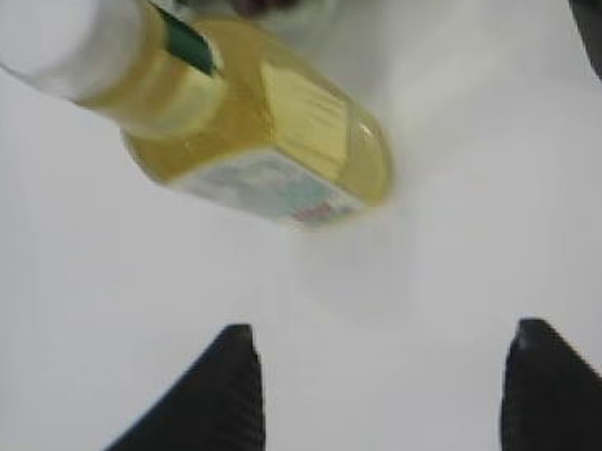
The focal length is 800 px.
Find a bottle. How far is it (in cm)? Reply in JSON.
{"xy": [227, 120], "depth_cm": 27.8}
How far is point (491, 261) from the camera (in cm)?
36.8
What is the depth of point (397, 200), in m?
0.39
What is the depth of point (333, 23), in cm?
43.0
